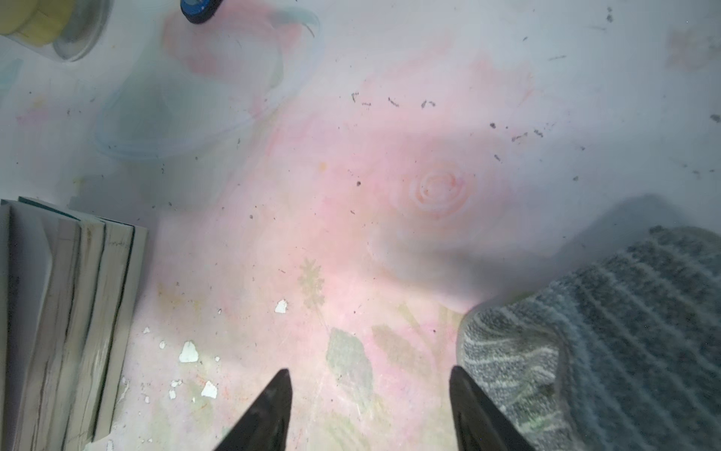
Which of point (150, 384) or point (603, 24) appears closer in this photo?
point (603, 24)

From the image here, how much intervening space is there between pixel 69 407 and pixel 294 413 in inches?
7.47

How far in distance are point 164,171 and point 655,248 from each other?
0.370 meters

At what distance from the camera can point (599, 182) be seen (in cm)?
14.4

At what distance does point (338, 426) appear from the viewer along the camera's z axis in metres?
0.176

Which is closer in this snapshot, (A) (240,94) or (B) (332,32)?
(B) (332,32)

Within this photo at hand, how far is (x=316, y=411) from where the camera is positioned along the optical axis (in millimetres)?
181

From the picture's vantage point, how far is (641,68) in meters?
0.142

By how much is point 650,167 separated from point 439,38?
0.144 metres

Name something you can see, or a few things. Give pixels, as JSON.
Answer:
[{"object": "grey striped cloth", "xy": [605, 332]}]

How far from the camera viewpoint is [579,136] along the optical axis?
14.8 centimetres

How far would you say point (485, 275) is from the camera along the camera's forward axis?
0.157 metres

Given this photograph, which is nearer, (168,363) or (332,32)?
(332,32)

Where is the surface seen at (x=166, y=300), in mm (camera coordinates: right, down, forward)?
(-177, 60, 230)

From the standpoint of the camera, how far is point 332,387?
179 mm

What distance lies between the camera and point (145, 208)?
24.9 cm

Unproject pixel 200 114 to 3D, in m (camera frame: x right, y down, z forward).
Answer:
(-0.150, -0.101, 0.238)

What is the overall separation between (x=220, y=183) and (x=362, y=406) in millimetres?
203
